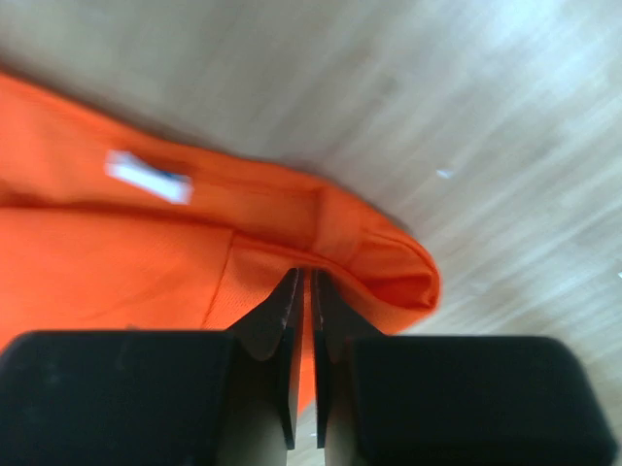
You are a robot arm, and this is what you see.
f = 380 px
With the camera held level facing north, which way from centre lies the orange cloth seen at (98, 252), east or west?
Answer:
west
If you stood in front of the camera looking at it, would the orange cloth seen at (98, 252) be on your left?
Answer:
no
